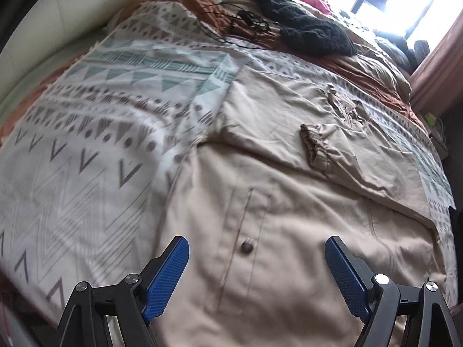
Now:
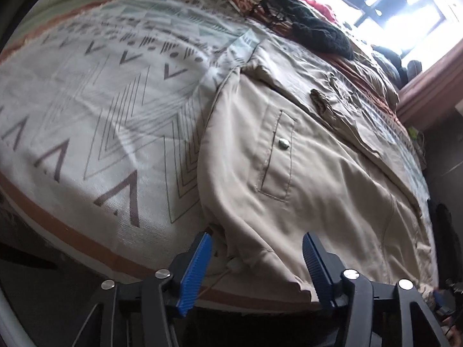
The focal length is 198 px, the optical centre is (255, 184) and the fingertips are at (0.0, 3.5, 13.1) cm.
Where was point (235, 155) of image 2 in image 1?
[190, 280]
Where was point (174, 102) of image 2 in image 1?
[131, 221]
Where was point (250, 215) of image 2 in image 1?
[204, 340]
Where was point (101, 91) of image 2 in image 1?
[70, 218]
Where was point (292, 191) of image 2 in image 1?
[249, 309]
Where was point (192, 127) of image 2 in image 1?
[149, 254]
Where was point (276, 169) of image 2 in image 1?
[232, 289]
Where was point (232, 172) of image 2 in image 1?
[185, 304]
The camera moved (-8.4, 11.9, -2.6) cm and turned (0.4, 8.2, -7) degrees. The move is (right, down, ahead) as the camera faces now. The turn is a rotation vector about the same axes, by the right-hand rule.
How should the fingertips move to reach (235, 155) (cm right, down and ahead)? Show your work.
Match in image 1: (190, 280)
Lens distortion: too large to triangulate
Depth ≈ 19.3 cm
Right of the camera = (x - centre x) × depth / focal length = (235 - 255) × 19.3 / 198 = -1.9 cm
Down from the camera = (y - centre y) × depth / focal length = (155 - 184) × 19.3 / 198 = -2.8 cm
From the fingertips = (right, down, depth) - fingertips = (-1.9, -2.8, 19.3) - (0.0, 3.5, 13.1) = (-1.9, -6.3, 6.2) cm
Between the fingers? no
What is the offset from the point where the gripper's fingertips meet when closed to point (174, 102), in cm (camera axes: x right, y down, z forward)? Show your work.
Match in image 1: (131, 221)
Lens distortion: too large to triangulate
Depth ≈ 19.9 cm
Right of the camera ≈ -9.3 cm
Down from the camera ≈ -9.3 cm
From the fingertips = (right, down, depth) - fingertips = (-9.3, -9.3, 19.9) - (0.0, 3.5, 13.1) = (-9.3, -12.8, 6.8) cm
Between the fingers? no
